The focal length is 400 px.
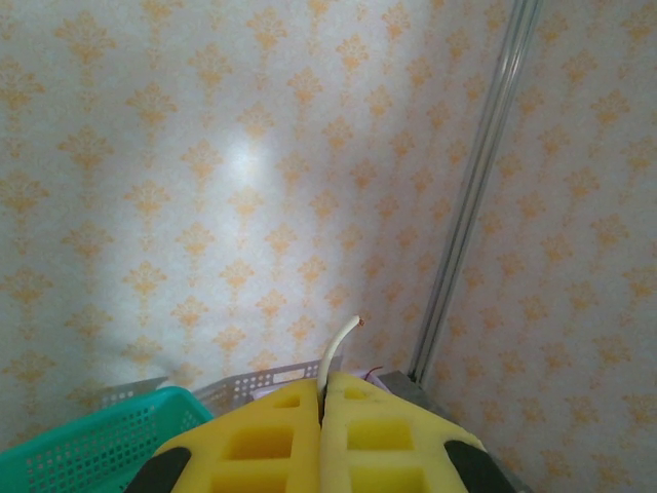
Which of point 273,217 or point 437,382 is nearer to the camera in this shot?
point 273,217

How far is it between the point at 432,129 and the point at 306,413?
0.760 metres

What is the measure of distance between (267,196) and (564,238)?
1.727 ft

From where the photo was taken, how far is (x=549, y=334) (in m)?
0.740

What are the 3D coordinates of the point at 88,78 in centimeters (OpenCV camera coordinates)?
(-27.5, -19.8, 46.9)

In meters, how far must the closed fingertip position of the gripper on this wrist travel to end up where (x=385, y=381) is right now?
0.900

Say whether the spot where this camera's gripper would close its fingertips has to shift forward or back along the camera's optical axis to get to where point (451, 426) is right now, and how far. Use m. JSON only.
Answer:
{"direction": "back", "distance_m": 0.027}

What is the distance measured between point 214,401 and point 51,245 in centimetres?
38.9

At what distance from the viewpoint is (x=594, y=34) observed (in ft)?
2.170

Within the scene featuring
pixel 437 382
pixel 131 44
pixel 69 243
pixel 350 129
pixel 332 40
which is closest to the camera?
pixel 131 44

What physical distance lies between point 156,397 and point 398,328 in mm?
535

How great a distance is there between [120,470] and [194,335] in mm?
219

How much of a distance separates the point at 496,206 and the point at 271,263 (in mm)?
473

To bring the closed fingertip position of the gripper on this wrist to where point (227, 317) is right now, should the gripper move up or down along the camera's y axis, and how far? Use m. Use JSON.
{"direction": "down", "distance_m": 0.085}

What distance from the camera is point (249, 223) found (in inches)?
25.31

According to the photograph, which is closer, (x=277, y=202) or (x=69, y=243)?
(x=69, y=243)

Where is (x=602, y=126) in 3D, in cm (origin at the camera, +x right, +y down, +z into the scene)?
(45.7, -19.8, 65.6)

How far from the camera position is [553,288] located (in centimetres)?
73.0

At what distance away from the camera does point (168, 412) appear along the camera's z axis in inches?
24.81

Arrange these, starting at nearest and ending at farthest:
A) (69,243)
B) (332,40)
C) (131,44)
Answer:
1. (131,44)
2. (69,243)
3. (332,40)

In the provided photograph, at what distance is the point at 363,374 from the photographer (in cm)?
82.3

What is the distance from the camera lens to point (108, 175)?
1.693ft

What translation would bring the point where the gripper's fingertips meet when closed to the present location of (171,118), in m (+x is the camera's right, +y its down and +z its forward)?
(-0.201, -0.205, 0.437)

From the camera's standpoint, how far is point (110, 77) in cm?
47.9

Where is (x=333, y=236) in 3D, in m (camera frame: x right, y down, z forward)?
(0.017, -0.020, 0.737)

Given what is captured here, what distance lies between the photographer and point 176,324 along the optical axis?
0.642 m

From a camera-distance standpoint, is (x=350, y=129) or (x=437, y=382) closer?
(x=350, y=129)
